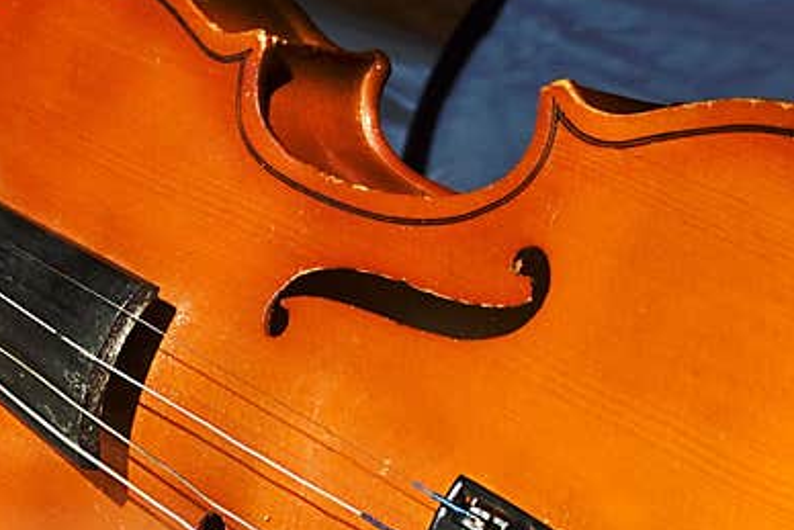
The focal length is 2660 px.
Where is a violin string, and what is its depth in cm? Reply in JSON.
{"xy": [41, 320], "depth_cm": 66.3}
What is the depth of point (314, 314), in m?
0.632
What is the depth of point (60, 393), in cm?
65.9
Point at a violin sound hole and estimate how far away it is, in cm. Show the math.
Location: (416, 301)
Endpoints: (273, 299), (545, 301)
Apparent size = sqrt((545 - 273)^2 + (301 - 299)^2) = 272 px
Real size: about 6.3 cm
Depth = focal length * real size / apparent size = 2660 * 6.3 / 272 = 61.6 cm
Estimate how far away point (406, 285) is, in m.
0.613
